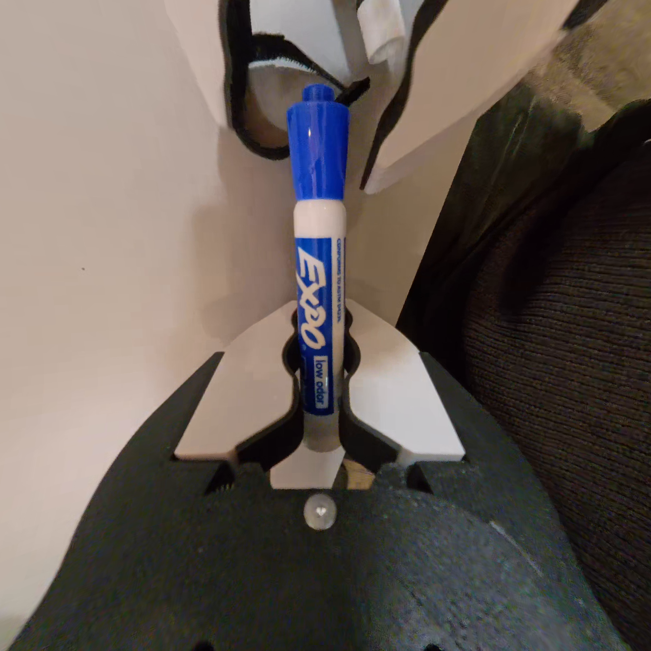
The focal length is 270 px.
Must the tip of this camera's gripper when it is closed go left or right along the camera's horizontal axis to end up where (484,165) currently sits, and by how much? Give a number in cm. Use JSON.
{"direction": "right", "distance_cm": 14.3}

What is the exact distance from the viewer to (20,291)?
0.123 m

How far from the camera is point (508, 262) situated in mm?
232

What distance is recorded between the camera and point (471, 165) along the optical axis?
0.242 metres

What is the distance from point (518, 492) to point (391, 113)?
0.096 metres

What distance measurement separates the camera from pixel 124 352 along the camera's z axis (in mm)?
140

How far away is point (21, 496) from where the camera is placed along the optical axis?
0.144 m

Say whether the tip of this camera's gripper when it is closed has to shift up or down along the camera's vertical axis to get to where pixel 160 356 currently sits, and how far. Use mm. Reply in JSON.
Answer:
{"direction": "down", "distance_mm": 25}

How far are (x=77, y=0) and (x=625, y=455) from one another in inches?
13.10

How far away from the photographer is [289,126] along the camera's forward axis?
0.077 meters

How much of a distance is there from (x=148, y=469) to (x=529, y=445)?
0.739ft

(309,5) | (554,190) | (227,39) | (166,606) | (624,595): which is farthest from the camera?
(554,190)

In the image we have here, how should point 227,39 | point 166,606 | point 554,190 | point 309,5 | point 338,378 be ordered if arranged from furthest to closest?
point 554,190 > point 309,5 > point 338,378 > point 227,39 > point 166,606

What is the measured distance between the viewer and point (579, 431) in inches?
6.65

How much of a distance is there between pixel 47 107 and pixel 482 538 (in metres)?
0.197

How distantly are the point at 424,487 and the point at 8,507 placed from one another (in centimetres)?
21.4

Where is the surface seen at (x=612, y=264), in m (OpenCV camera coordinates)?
(0.183, -0.039, 0.174)

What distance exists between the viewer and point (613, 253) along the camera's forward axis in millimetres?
176

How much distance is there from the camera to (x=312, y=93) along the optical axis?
74mm

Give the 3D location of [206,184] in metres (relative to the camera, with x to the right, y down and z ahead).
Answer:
(-0.058, -0.068, 0.132)

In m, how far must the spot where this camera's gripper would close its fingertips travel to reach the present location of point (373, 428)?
0.085

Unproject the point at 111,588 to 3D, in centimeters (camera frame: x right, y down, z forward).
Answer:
(-3.2, 4.0, 4.1)

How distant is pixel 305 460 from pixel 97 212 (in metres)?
0.181

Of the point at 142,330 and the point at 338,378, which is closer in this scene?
the point at 338,378

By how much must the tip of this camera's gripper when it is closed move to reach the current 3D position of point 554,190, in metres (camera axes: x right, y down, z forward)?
(0.205, -0.111, 0.097)

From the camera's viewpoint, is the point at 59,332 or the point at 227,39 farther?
the point at 59,332

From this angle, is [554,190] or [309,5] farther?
[554,190]
